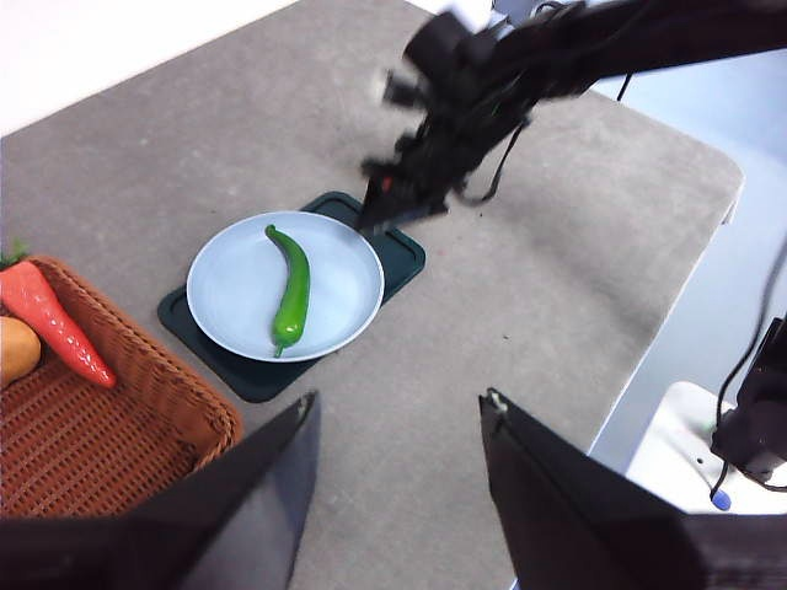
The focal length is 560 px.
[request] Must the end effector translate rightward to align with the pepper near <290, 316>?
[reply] nope
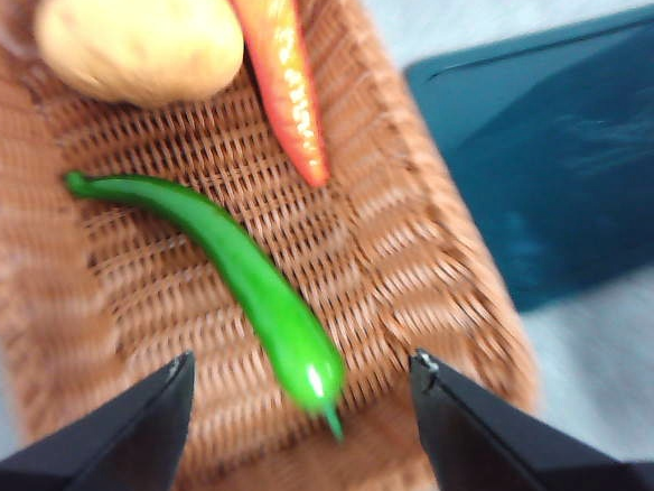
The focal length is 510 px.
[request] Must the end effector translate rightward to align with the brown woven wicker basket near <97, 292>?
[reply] nope
